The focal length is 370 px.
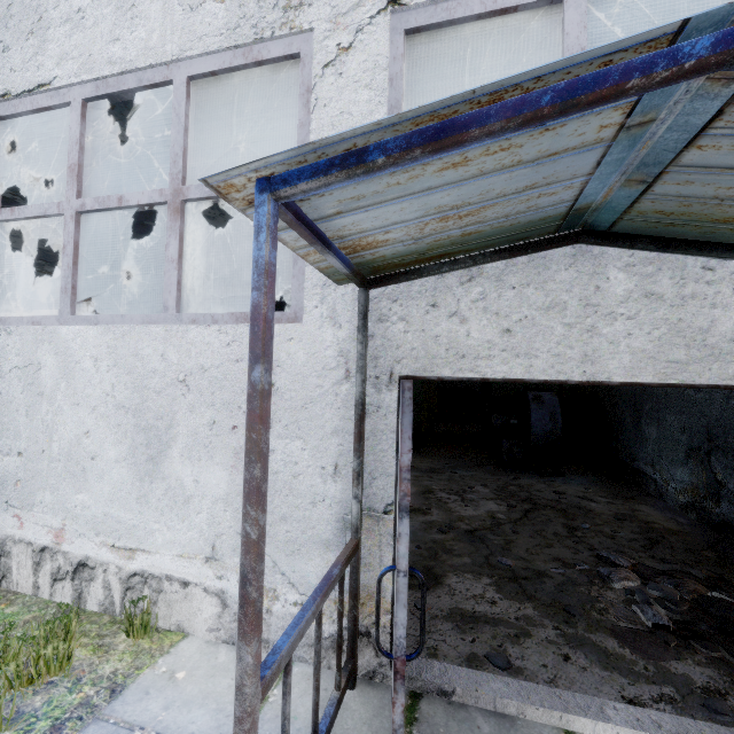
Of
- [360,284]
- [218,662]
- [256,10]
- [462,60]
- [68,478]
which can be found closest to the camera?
[360,284]

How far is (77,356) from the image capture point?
362cm

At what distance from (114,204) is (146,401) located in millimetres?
1990

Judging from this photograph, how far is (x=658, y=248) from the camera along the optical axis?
89.7 inches

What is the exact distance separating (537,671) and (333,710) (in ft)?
5.22

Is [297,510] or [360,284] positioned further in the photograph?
[297,510]

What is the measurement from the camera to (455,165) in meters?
1.51

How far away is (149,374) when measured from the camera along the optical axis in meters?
3.39

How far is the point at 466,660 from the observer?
2.86 m

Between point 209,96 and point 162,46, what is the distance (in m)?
3.32

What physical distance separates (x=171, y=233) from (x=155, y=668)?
3.62 meters

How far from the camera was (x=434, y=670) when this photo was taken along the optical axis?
2.75 metres

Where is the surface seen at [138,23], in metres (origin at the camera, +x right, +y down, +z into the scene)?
(-2.23, -3.35, 3.58)

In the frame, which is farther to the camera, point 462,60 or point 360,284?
point 462,60

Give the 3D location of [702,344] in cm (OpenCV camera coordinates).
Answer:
(211, -14, 230)

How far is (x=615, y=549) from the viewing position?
486cm

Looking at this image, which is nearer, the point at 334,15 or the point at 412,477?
the point at 334,15

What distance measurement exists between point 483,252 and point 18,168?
1171 cm

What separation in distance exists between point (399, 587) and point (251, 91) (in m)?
7.50

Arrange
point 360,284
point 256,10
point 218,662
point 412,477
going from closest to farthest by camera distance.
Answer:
point 360,284 → point 218,662 → point 256,10 → point 412,477

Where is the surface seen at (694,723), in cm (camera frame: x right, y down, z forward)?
(213, 231, 238)

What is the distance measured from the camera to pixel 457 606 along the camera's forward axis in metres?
3.54

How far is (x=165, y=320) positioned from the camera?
341cm
